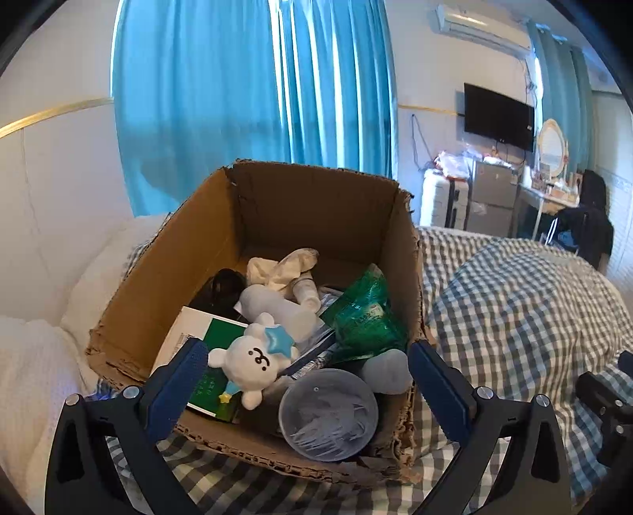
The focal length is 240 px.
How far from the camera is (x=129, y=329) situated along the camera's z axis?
0.560 ft

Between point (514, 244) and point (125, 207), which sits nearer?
point (514, 244)

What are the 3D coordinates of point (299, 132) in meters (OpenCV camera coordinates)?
(-0.074, -1.107, 1.718)

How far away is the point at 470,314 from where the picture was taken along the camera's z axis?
253mm

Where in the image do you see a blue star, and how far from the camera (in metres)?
(279, 341), 0.177 metres

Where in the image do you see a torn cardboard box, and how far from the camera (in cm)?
(190,246), 25.7 cm

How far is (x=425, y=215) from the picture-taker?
63.32 inches

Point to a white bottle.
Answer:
(285,313)

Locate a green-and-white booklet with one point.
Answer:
(222, 337)

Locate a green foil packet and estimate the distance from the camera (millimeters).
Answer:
(364,317), 160 millimeters

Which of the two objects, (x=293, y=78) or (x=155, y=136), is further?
(x=293, y=78)

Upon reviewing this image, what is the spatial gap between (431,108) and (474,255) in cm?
166.9

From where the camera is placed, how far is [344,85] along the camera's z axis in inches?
58.04

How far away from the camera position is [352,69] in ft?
4.540

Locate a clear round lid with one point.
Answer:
(328,414)

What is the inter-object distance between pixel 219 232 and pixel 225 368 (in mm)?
197

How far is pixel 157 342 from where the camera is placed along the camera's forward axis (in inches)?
8.21

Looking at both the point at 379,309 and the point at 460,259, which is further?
the point at 460,259

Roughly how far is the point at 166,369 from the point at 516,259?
1.736 feet

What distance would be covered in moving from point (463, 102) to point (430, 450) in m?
2.105

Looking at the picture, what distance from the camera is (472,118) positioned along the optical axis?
1.234m

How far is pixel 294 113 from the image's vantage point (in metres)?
1.610

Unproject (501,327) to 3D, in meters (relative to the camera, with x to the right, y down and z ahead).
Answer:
(0.239, 0.069, 0.226)
